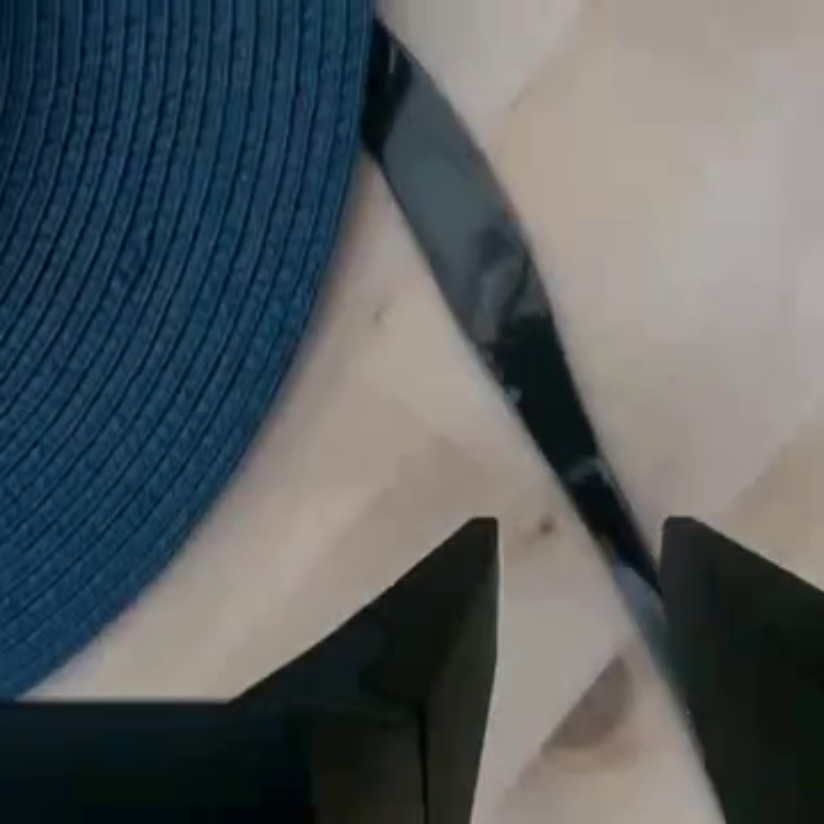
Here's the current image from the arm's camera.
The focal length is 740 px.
Move the end effector until it points at the knife at (x=497, y=333) — how far in each direction, sideways and vertical? Answer in mm. Reply in plain English. 12 mm left and 16 mm up to line up with the knife at (x=497, y=333).
Give me the fingertip distance to the navy disc at (x=72, y=344). Answer in mm. Tell me briefly. Looks like 120 mm.
how far forward along the gripper's axis is the knife at (x=497, y=333) relative to the finger tips
Answer in mm. Tell me briefly. Close to 59 mm.
